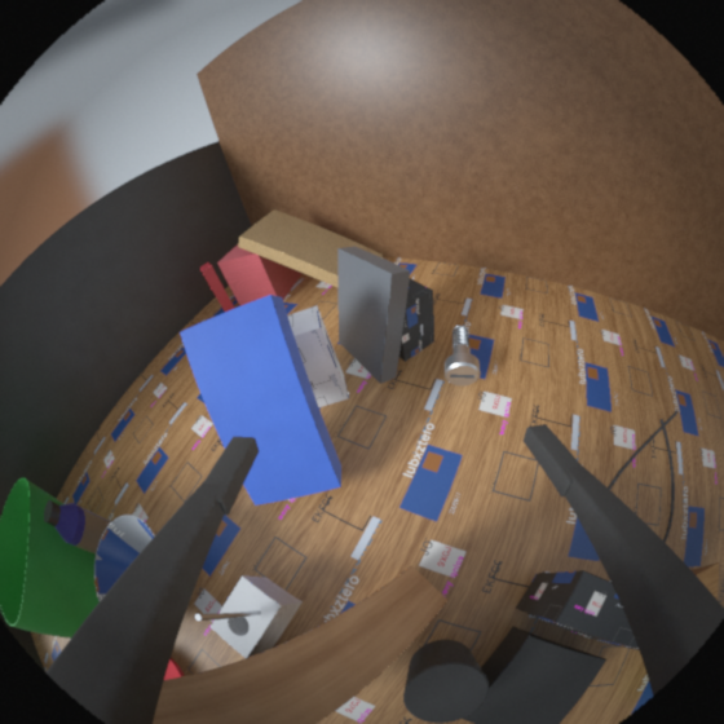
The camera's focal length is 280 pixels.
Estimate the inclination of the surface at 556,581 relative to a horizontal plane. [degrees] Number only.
90
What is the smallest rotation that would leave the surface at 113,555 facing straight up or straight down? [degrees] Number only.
61
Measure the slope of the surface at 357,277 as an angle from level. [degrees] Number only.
74
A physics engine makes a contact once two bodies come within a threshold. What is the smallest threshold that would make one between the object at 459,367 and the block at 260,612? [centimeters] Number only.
25.9
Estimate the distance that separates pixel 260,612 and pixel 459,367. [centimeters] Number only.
28.2
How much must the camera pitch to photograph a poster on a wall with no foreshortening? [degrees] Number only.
46
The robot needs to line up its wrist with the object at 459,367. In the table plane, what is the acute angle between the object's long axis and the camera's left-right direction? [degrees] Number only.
78
